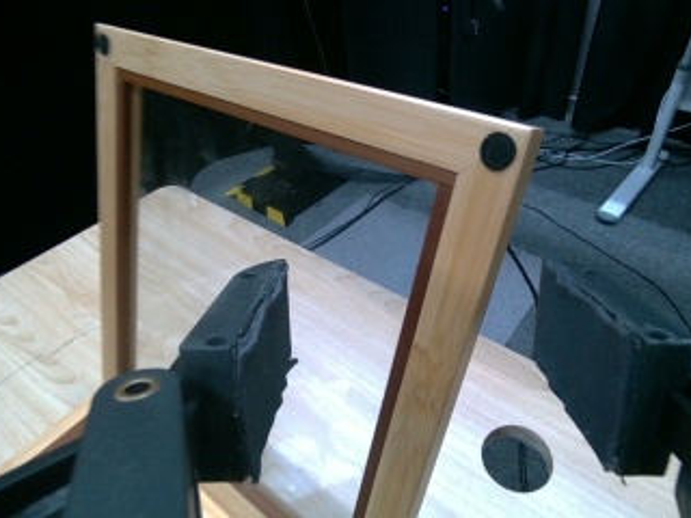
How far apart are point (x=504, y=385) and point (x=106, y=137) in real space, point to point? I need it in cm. 32.8
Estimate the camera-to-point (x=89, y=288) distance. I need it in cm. 51.4
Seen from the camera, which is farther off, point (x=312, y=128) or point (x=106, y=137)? point (x=106, y=137)
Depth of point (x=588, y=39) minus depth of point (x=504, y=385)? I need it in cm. 134.0
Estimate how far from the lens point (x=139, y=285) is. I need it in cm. 28.2
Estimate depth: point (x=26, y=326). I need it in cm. 48.0
